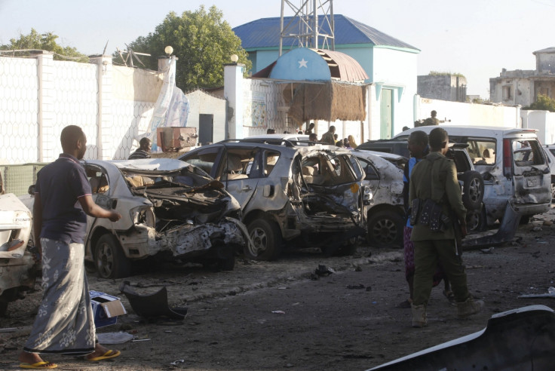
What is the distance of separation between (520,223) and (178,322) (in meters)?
10.7

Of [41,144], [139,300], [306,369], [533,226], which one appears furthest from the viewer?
[41,144]

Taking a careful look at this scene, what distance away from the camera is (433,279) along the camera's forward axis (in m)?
7.50

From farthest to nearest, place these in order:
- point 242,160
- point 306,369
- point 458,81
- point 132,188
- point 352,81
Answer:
point 458,81, point 352,81, point 242,160, point 132,188, point 306,369

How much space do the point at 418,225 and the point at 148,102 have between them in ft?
54.3

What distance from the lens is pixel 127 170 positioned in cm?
1002

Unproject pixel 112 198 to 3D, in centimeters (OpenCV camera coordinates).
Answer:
(-207, 17, 964)

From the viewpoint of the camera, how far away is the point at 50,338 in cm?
569

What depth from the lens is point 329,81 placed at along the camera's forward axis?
26.5 meters

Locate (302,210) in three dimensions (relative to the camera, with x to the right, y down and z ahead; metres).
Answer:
(0.36, 0.36, 11.20)

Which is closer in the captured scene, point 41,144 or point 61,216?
point 61,216

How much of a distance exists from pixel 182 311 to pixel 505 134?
8651mm

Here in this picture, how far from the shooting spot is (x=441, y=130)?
739 cm

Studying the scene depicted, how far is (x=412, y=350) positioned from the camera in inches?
244

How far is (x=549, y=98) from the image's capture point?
7269 cm

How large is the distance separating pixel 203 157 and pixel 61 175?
6619 millimetres

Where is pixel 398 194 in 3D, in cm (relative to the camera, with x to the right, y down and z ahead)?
(202, 16, 1280)

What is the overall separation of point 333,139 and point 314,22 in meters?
15.5

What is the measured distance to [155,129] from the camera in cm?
2252

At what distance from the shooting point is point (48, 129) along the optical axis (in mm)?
19562

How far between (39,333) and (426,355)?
3157mm

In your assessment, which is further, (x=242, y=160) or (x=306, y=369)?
(x=242, y=160)

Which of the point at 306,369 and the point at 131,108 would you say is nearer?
the point at 306,369
